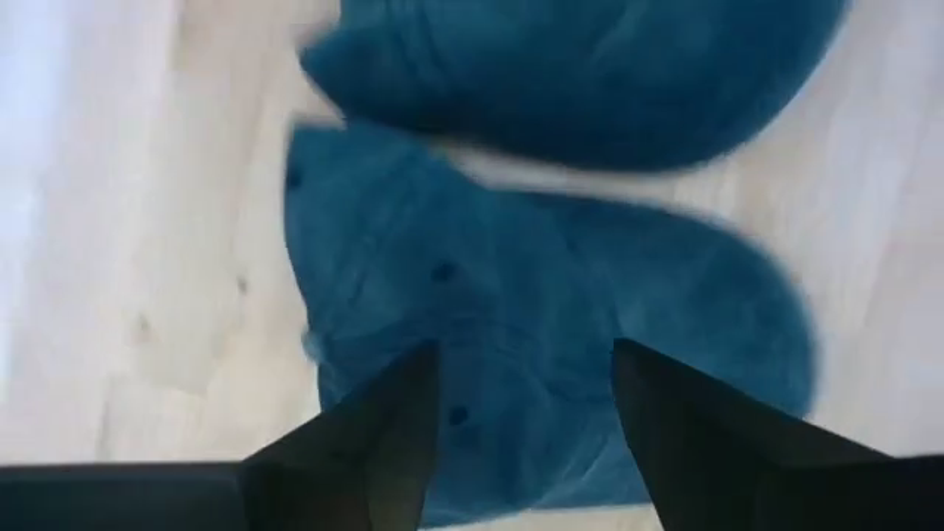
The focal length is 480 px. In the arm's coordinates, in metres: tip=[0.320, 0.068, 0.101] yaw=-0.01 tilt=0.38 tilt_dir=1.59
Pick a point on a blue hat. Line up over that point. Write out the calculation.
Blue hat: pixel (601, 83)
Going straight down, the gripper lands at: (508, 332)
Offset right in the image: about 0.037 m
Offset up in the image: about 0.092 m
Image right, in the arm's axes = (cos(yaw), sin(yaw)) = (cos(-0.01), sin(-0.01)) = (1.000, -0.010)
Image up, in the arm's axes = (-sin(yaw), cos(yaw)) = (0.010, 1.000)
Move = offset right * image right + offset up * image up = 0.037 * (1.000, -0.010) + 0.092 * (0.010, 1.000) = (0.038, 0.092) m
New position = tip + move = (0.320, 0.068) + (0.038, 0.092) = (0.358, 0.160) m
Distance to move = sqrt(0.038^2 + 0.092^2) = 0.100 m
Lined up already (within 0.02 m)? 0.100 >= 0.02, so no
